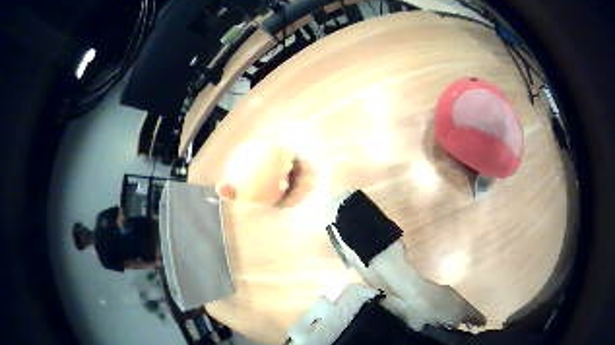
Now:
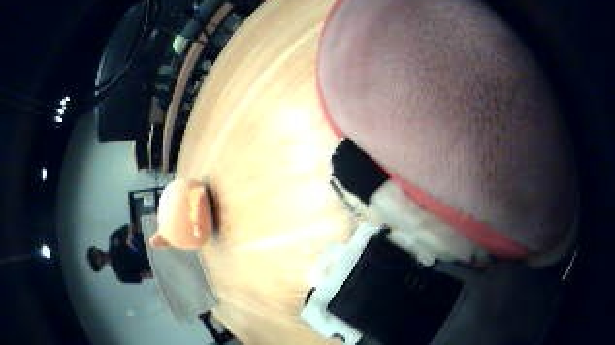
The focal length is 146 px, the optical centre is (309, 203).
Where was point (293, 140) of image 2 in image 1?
[396, 129]
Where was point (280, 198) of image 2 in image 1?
[385, 159]
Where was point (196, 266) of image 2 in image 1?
[220, 247]
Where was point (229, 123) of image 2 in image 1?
[327, 110]
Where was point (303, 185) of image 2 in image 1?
[403, 151]
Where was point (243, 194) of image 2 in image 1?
[344, 158]
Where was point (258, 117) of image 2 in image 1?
[366, 112]
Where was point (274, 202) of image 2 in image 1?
[379, 161]
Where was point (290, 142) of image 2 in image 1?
[394, 130]
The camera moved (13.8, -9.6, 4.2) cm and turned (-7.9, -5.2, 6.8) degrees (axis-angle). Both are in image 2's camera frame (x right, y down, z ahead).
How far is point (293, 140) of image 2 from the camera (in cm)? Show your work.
Match in image 1: (396, 129)
Lens distortion: too large to triangulate
Depth by eye ≈ 10.6 cm
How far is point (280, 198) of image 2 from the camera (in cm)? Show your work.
Match in image 1: (385, 159)
Lens distortion: too large to triangulate
Depth by eye ≈ 12.3 cm
